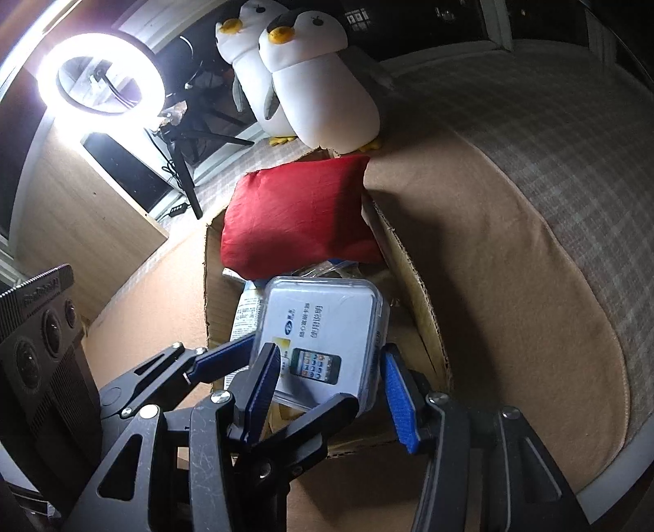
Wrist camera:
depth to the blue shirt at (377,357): No blue shirt in view.
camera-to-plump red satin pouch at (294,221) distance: 16.4 cm.
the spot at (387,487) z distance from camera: 14.7 cm.
